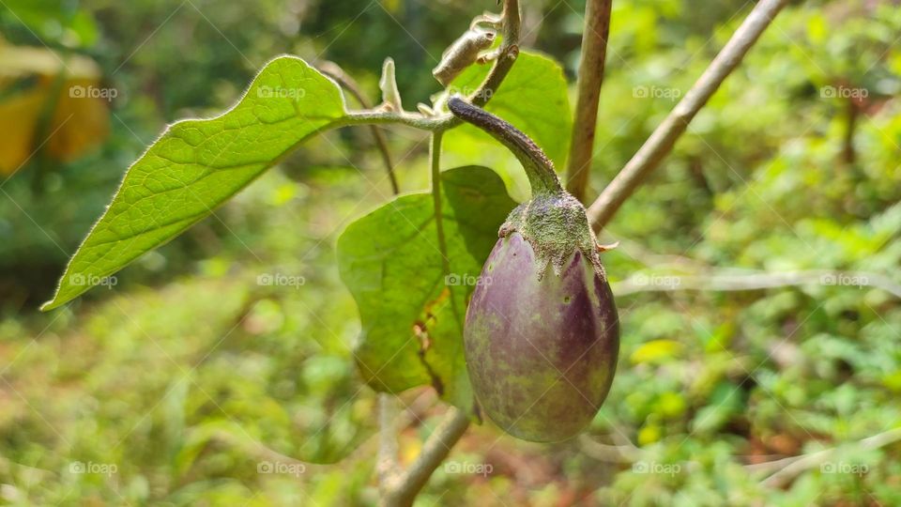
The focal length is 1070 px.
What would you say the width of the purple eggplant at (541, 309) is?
41 millimeters
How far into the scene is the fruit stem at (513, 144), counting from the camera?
294 millimeters
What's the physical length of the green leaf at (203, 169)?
107 millimeters
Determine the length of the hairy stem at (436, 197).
47 millimeters
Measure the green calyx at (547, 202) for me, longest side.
65 millimeters
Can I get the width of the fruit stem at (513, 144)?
6 millimeters
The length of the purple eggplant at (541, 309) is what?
86 millimeters
